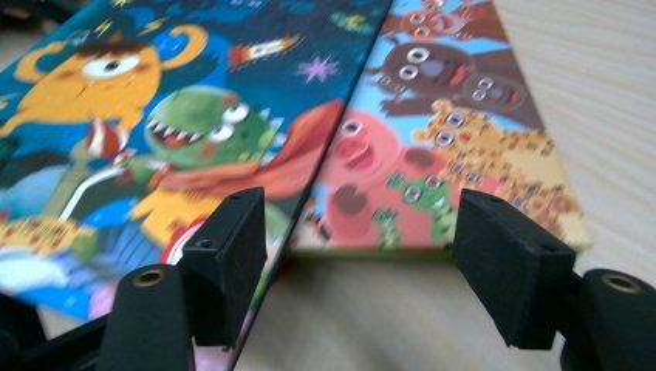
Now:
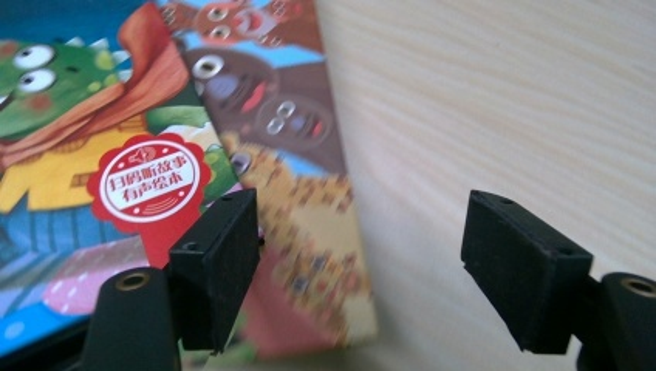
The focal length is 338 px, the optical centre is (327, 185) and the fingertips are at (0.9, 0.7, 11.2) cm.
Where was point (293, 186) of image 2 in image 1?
[501, 136]
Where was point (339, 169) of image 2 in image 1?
[538, 126]
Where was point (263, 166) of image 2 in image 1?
[475, 122]
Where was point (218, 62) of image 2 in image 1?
[425, 51]
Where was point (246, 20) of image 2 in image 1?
[441, 22]
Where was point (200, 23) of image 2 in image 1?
[405, 25]
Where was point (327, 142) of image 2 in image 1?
[524, 107]
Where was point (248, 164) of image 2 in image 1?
[462, 120]
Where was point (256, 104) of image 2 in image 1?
[460, 80]
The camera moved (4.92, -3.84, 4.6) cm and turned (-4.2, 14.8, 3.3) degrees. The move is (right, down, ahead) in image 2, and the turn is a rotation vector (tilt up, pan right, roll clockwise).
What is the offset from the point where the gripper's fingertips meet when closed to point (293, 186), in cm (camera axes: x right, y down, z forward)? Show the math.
In image 1: (501, 136)
Lens distortion: small
With the camera's turn undone = (501, 136) rotated by (4.2, -14.8, -3.3) degrees = (400, 109)
Disparity in x = 400 - 293 = 107 px
Pixels from centre = 400 - 327 = 73 px
Depth = (focal length * move right - pixels from centre * move ahead) / disparity = (338 * 4.92 - 73 * 4.6) / 107 = (1662.96 - 335.8) / 107 = 1327.16 / 107 = 12.4 cm
Right of the camera = (x - centre x) * depth / focal length = (293 - 327) * 12.4 / 338 = -1.2 cm
Down from the camera = (y - centre y) * depth / focal length = (186 - 185) * 12.4 / 338 = 0.0 cm
Offset = (right, down, depth) - fingertips = (-1.2, 0.0, 12.4) - (0.9, 0.7, 11.2) = (-2.1, -0.7, 1.2) cm
Would the fingertips close on that exact spot? maybe
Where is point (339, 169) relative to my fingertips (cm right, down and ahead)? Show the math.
In image 1: (538, 126)
Lens distortion: small
With the camera's turn undone = (538, 126) rotated by (4.2, -14.8, -3.3) degrees = (430, 100)
Disparity in x = 430 - 339 = 91 px
Pixels from centre = 430 - 327 = 103 px
Depth = (focal length * move right - pixels from centre * move ahead) / disparity = (338 * 4.92 - 103 * 4.6) / 91 = (1662.96 - 473.8) / 91 = 1189.16 / 91 = 13.1 cm
Right of the camera = (x - centre x) * depth / focal length = (339 - 327) * 13.1 / 338 = 0.5 cm
Down from the camera = (y - centre y) * depth / focal length = (169 - 185) * 13.1 / 338 = -0.6 cm
Offset = (right, down, depth) - fingertips = (0.5, -0.6, 13.1) - (0.9, 0.7, 11.2) = (-0.4, -1.3, 1.9) cm
Would the fingertips close on that exact spot? no
